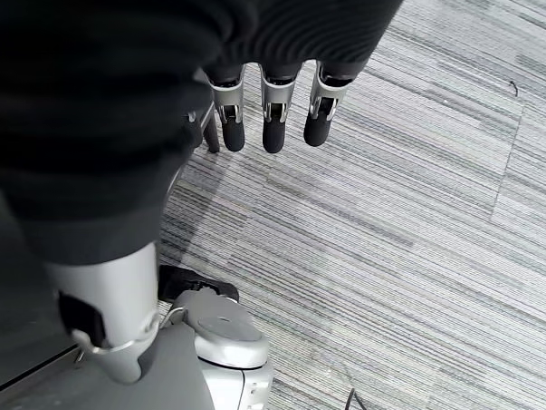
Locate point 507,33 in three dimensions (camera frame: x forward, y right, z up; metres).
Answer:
(0.719, 0.549, 0.402)

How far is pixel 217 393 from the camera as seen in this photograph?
23.8 centimetres

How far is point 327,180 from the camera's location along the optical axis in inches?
24.35

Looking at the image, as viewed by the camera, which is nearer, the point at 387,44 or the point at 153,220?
the point at 153,220

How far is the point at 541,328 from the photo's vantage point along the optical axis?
60.3cm

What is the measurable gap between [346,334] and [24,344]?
0.509 m

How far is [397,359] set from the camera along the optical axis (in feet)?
1.848

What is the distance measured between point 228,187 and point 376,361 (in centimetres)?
44.8

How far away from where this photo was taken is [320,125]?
187 mm

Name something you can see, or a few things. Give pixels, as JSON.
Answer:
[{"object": "striped carpet", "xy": [413, 255]}]

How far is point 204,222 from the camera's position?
580mm

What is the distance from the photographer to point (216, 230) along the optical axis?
1.899 feet

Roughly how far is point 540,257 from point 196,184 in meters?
0.732

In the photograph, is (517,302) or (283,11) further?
(517,302)

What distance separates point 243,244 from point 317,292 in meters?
0.176

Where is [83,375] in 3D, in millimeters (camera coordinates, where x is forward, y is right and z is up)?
(154, -108, -97)

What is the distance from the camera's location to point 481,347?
0.583 metres
